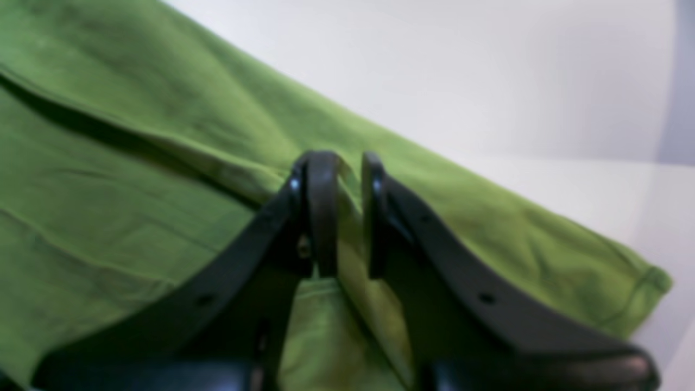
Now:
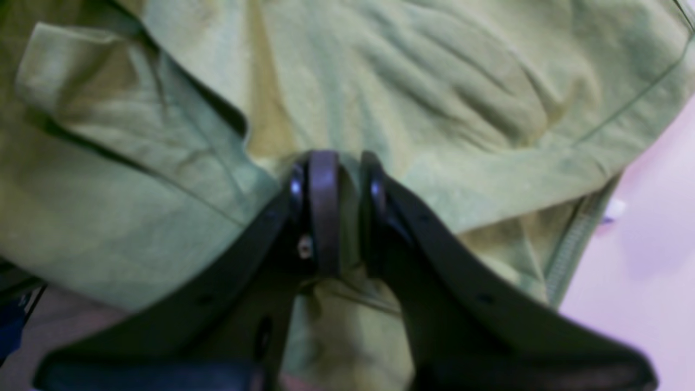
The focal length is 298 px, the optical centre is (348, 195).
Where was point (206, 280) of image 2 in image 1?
on the gripper
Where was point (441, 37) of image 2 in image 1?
hidden
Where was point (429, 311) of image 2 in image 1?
on the gripper
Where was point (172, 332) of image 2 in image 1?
on the gripper
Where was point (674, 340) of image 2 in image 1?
out of view
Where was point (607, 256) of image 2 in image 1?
out of view
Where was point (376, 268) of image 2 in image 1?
on the gripper
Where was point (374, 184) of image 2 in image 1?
on the gripper
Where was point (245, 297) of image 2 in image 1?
on the gripper
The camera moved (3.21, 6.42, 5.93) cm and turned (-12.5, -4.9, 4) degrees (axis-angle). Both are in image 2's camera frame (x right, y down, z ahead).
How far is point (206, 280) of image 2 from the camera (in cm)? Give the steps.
In image 1: it moves with the camera, so can't triangulate
Depth ≈ 6.3 cm
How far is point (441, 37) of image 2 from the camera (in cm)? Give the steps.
In image 1: hidden, so can't triangulate
Depth ≈ 11.2 cm
